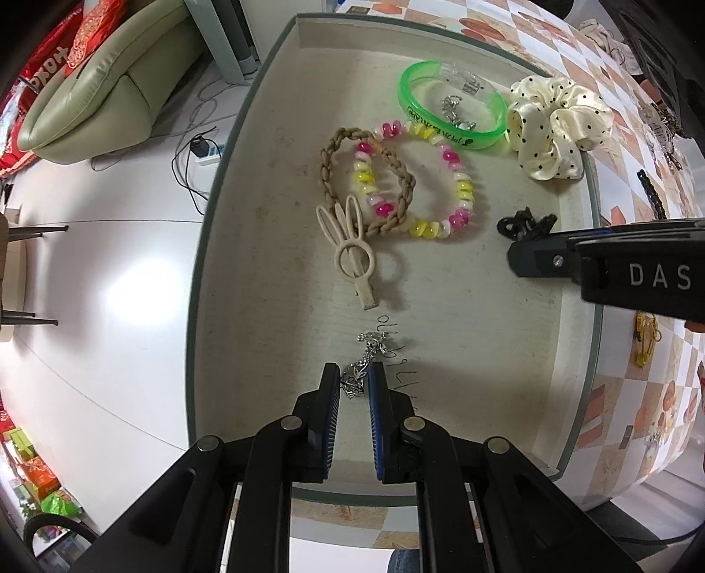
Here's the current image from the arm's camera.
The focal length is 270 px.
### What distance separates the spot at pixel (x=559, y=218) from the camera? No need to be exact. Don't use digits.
One hundred forty-three millimetres.

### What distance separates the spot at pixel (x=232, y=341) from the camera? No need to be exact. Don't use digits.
One hundred thirty-one millimetres.

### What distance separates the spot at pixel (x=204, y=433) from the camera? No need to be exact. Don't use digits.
One hundred seven millimetres.

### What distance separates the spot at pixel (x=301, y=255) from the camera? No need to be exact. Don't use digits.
One hundred thirty-five millimetres.

